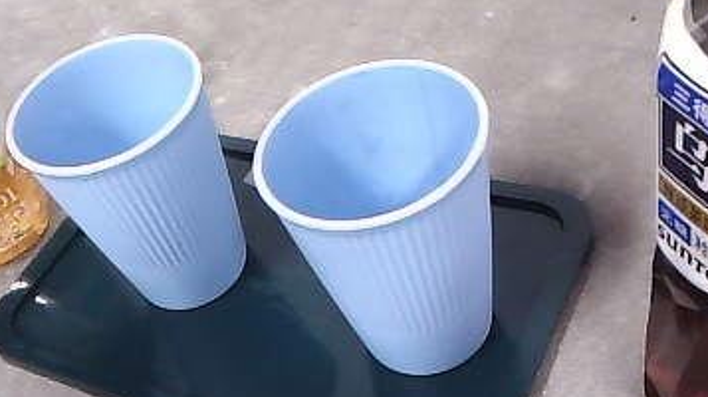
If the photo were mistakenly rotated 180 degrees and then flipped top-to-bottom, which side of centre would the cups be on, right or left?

Right.

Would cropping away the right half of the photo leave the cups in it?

Yes.

